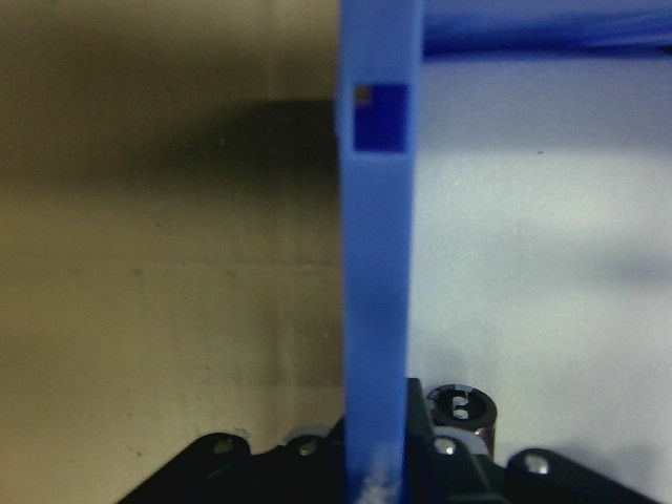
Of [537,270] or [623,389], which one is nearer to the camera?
[537,270]

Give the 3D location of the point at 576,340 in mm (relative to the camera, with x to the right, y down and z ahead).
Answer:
(148, 55, 304)

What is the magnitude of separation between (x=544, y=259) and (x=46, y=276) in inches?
12.06

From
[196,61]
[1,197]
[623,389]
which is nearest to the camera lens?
[196,61]

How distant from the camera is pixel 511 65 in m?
0.256

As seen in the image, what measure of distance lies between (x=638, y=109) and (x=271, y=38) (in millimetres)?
200

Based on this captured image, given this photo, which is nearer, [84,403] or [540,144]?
[540,144]

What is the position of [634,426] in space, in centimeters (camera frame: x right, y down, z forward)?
(19.6, 11.6, 32.3)

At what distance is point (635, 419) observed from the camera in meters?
0.321

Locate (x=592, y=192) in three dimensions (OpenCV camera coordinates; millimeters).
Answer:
(143, -34, 275)

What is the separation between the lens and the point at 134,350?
1.053 feet

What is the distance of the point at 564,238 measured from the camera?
284 millimetres

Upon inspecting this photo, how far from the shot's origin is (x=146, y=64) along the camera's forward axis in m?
0.264

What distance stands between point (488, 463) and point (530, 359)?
8.77 inches

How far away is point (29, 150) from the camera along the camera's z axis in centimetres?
28.0

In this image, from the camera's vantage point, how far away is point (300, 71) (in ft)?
0.864

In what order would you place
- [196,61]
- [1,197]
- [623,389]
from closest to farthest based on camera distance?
[196,61], [1,197], [623,389]

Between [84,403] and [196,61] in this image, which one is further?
[84,403]

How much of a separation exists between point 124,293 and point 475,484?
0.269 m

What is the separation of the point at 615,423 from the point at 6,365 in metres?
0.410

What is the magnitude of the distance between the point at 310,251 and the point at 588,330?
179 millimetres

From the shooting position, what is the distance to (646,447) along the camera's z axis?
328 mm

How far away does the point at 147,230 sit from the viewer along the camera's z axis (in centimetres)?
29.4
